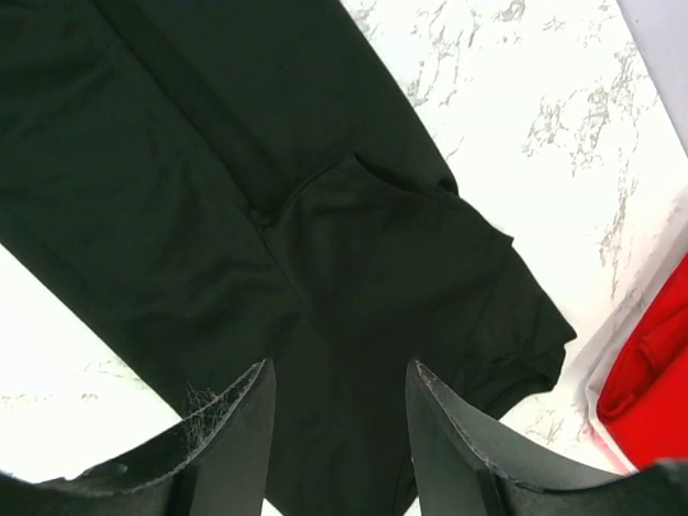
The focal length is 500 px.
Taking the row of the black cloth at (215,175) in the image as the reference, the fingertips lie below it.
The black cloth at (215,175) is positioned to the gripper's left.
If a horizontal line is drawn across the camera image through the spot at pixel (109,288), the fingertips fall below it.
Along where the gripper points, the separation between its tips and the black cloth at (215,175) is 15 cm.
